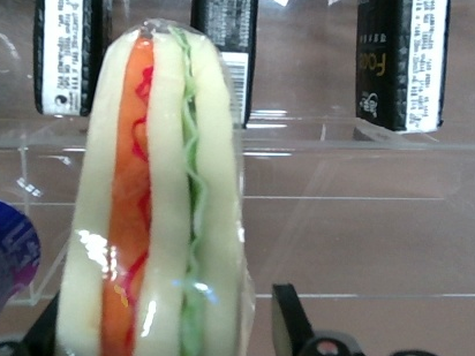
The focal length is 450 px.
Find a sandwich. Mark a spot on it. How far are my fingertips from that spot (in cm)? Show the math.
Where the fingertips would meet: at (181, 298), depth ~ 15.5 cm
Sandwich: at (156, 303), depth ~ 11.8 cm
Ahead = object depth - fingertip depth = 11.8 - 15.5 = -3.7 cm
Right of the fingertips ~ -0.4 cm
Down from the fingertips ~ -1.1 cm
Total distance = sqrt(ahead**2 + right**2 + down**2) = sqrt((-3.7)**2 + (-0.4)**2 + (-1.1)**2) = 3.9 cm
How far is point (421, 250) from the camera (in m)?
0.373
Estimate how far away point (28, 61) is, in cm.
32.7
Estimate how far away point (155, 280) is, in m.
0.121
